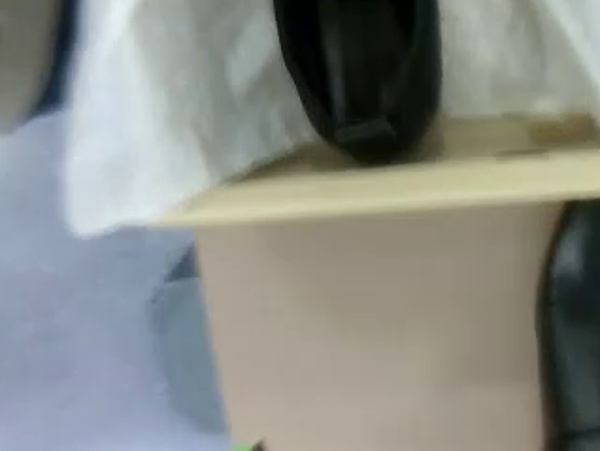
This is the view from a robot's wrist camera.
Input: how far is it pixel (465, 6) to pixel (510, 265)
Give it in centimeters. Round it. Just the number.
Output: 15
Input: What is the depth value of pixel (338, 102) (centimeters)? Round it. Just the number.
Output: 31
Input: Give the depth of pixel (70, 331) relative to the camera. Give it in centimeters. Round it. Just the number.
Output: 157
